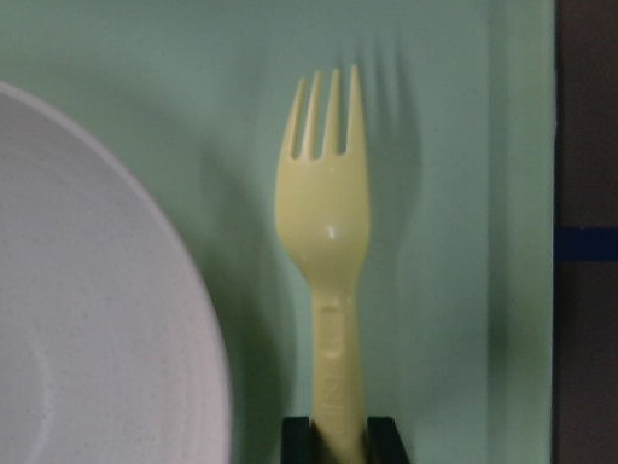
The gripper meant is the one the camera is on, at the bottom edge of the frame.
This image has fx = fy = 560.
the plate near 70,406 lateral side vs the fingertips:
Left.
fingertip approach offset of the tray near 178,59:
21 millimeters.
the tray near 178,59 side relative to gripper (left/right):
Left.
